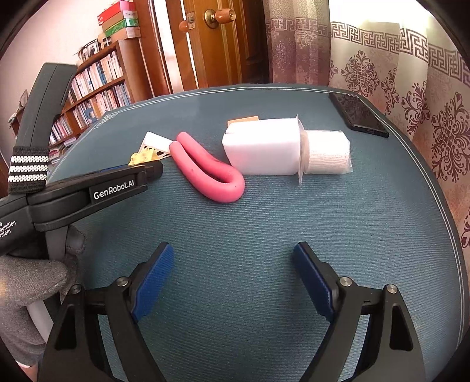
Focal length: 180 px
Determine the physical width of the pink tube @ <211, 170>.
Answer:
I'd estimate 3.5 centimeters.
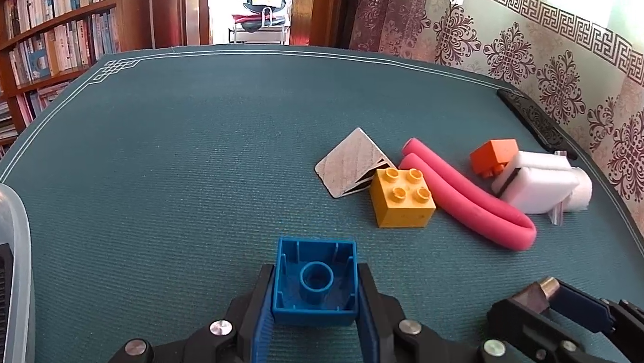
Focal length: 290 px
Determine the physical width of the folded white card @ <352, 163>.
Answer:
I'd estimate 4.2 centimeters.
